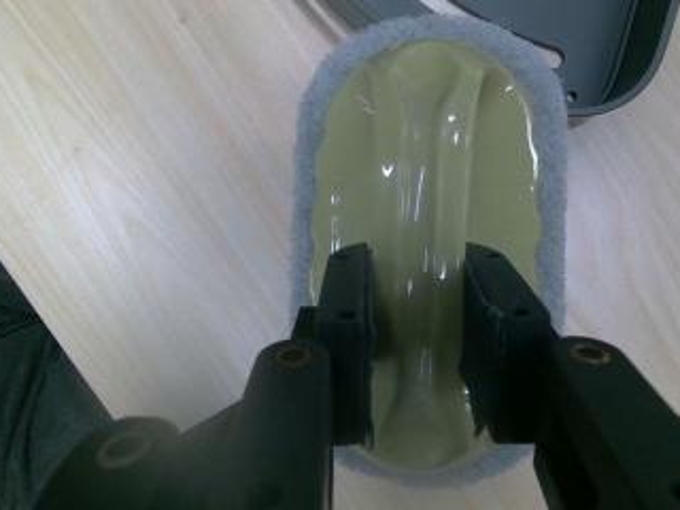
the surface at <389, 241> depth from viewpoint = 0.097 m
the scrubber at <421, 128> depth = 0.095 m
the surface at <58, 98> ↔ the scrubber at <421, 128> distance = 0.209 m
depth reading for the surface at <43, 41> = 0.227 m
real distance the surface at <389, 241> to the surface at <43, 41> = 0.222 m
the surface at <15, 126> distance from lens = 0.235 m
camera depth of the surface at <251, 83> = 0.214 m
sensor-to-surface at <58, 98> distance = 0.229 m
